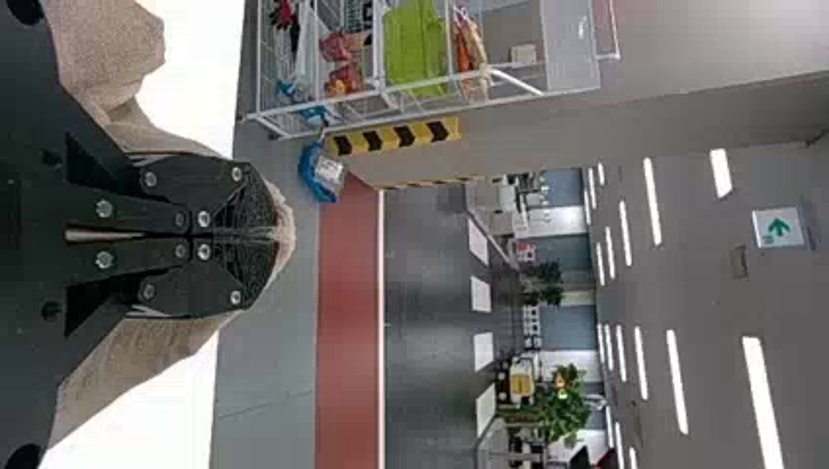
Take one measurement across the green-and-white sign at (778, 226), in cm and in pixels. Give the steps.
Real size ≈ 22.2 cm
Edges: (777, 210), (780, 247)
Size in pixels = √((780 − 777)² + (247 − 210)²) = 37 px
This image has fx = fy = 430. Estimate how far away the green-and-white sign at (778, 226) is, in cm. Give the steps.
Distance = focal length × real size / size in pixels = 430 × 22.2 / 37 = 258.0 cm
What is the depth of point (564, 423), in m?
8.066
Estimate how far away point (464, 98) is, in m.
1.774
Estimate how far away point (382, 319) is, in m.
3.150
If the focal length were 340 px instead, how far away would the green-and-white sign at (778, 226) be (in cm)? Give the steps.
Distance = focal length × real size / size in pixels = 340 × 22.2 / 37 = 204.0 cm
